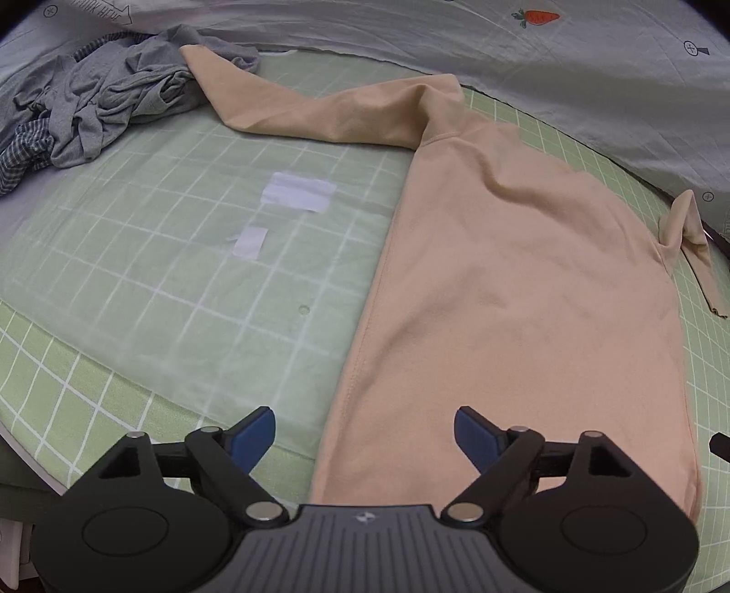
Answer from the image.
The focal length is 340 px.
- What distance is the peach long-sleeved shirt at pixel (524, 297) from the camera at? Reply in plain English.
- The depth at the peach long-sleeved shirt at pixel (524, 297) is 250 millimeters.
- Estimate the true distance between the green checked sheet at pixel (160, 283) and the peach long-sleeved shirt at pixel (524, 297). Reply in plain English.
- In the real scene, the green checked sheet at pixel (160, 283) and the peach long-sleeved shirt at pixel (524, 297) are separated by 281 millimeters, point to point.
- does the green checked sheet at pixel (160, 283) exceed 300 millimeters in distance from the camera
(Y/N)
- N
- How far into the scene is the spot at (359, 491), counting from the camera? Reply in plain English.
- Seen from the camera, the spot at (359, 491) lies at a depth of 176 millimeters.
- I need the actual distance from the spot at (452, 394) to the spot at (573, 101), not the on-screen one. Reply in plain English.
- As the crow flies, the spot at (452, 394) to the spot at (573, 101) is 549 millimeters.
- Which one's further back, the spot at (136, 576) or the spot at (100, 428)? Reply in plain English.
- Comparing how far the spot at (136, 576) and the spot at (100, 428) are from the camera, the farther is the spot at (100, 428).
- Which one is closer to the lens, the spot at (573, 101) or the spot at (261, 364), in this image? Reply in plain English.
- From the camera's viewpoint, the closer of the spot at (573, 101) and the spot at (261, 364) is the spot at (261, 364).
